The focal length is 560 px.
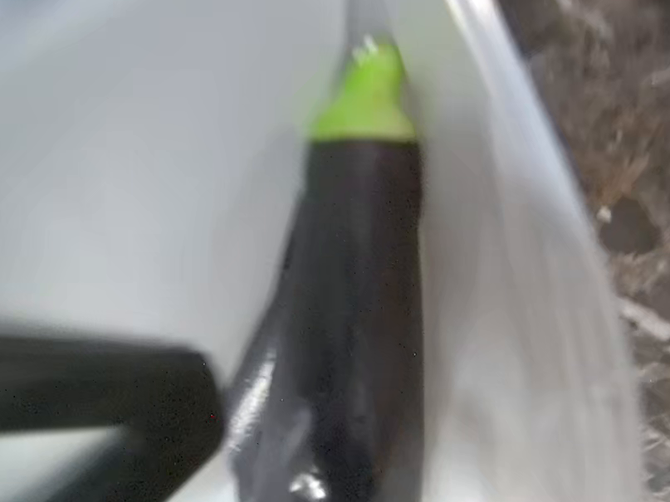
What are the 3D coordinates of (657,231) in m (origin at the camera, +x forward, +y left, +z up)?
(0.169, -0.093, 0.004)

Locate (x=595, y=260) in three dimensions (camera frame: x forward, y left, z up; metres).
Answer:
(0.176, -0.079, -0.004)

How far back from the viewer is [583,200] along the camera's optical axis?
7.13 inches

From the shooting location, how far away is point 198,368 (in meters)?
0.085

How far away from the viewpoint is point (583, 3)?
0.190m

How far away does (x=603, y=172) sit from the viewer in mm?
179

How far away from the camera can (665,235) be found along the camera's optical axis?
168 mm

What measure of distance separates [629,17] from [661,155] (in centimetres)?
4.1

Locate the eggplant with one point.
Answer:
[336, 406]

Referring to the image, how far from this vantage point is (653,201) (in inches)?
6.72

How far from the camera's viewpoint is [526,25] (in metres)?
0.198

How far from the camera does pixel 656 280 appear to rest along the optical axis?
167mm
